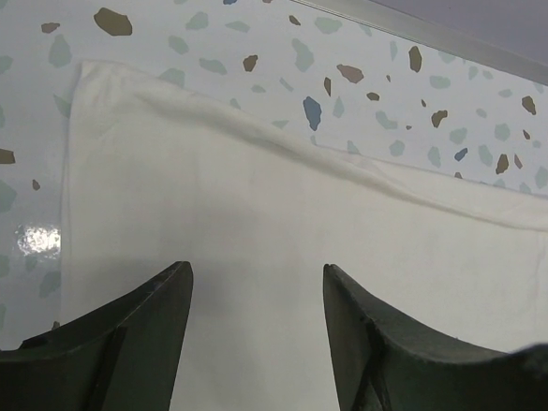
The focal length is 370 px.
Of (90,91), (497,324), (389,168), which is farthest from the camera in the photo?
(497,324)

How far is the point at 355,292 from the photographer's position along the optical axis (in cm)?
10.7

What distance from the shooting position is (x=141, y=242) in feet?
0.62

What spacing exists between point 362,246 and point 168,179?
12.8 centimetres

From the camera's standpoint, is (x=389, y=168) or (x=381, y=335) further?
(x=389, y=168)

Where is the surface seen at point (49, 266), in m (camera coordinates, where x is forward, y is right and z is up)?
(0.172, -0.106, -0.029)

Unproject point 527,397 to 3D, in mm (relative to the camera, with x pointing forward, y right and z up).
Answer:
(36, 25, -19)

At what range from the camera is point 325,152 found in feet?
0.77

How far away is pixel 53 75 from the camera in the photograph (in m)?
0.18

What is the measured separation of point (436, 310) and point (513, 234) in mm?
102

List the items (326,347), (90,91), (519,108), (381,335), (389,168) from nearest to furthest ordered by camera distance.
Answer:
1. (381,335)
2. (90,91)
3. (326,347)
4. (389,168)
5. (519,108)

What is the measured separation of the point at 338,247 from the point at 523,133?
210 millimetres

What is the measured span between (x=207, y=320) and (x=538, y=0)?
31.9 cm

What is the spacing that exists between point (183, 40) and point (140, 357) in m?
0.18

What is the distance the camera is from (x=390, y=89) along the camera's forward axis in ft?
0.85

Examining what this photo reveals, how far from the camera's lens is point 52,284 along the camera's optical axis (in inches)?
6.75

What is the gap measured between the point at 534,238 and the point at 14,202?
365 mm

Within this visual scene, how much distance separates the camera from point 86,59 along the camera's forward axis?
0.19 m

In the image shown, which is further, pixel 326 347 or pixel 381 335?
pixel 326 347

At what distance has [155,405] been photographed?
0.10 meters

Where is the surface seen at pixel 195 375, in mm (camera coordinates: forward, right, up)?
(190, -41, -90)

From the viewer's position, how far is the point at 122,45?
0.20m
